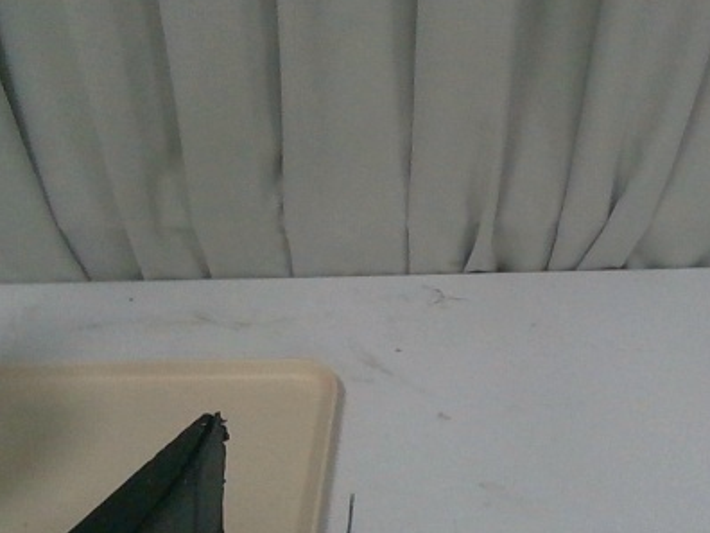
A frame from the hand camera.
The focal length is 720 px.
How much is the distance from the white scuffed table at column 608, row 431 to the surface at column 621, row 498? In mm, please. No need to be exact. Number only. -> 55
what is distance of the white scuffed table at column 608, row 431 to the camera
In mm, please. No need to be exact. Number only. -> 448
At what distance from the camera does the surface at column 621, row 498 appear? In mm, please. No need to be exact. Number only. -> 402
At what distance from the camera does the surface at column 327, row 201 appear? In mm, please. No need to be exact. Number only. -> 570
